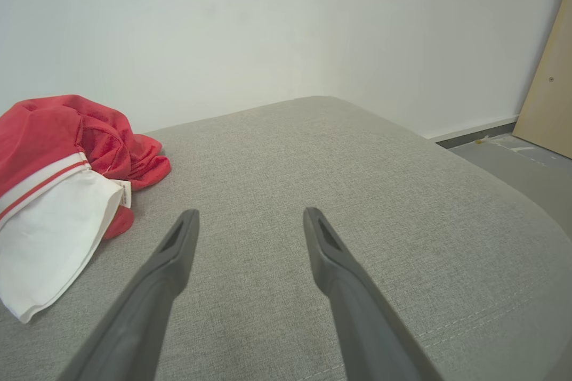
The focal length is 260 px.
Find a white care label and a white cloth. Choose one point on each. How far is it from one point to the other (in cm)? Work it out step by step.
White care label: at (126, 200), depth ≈ 24.7 cm
White cloth: at (48, 238), depth ≈ 22.9 cm
Gap across the image ≈ 7.3 cm
Depth gap = 24.7 − 22.9 = 1.8 cm
Distance = √(gap across the image² + depth gap²) = √(7.3² + 1.8²) = 7.5 cm
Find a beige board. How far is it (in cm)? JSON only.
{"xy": [540, 128], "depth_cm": 82.3}
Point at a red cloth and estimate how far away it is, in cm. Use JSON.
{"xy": [50, 128], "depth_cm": 22.6}
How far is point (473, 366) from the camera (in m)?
0.159
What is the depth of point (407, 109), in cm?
80.3
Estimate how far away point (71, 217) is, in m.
0.232
